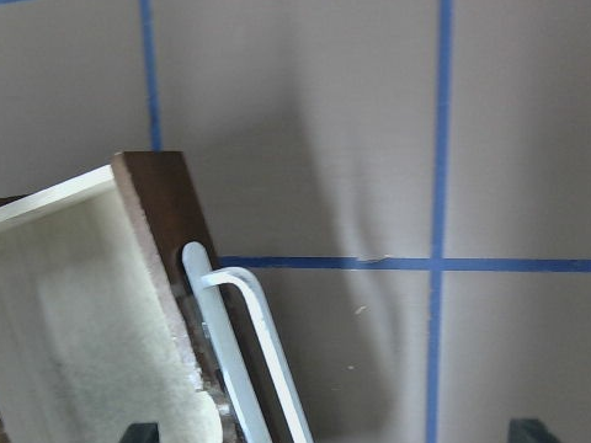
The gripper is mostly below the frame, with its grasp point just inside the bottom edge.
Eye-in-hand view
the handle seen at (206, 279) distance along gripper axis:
18.5 cm.
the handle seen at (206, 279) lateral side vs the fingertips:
Left.
